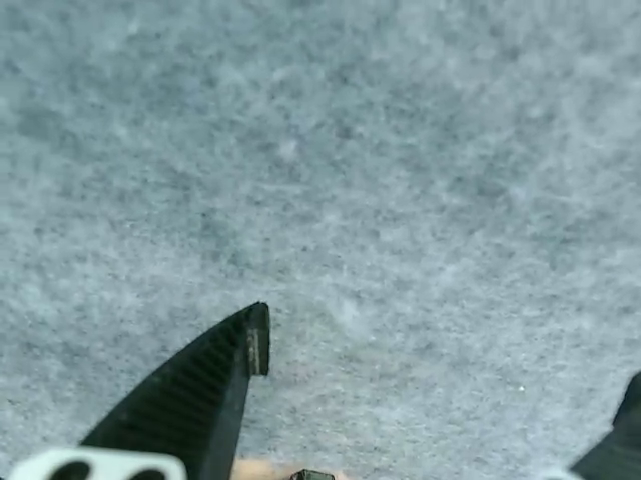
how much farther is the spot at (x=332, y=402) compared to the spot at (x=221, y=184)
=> 0.042 m
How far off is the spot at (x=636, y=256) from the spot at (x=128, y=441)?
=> 0.132 m
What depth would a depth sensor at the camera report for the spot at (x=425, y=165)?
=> 0.113 m
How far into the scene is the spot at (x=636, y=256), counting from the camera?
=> 0.124 m
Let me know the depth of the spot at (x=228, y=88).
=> 0.105 m
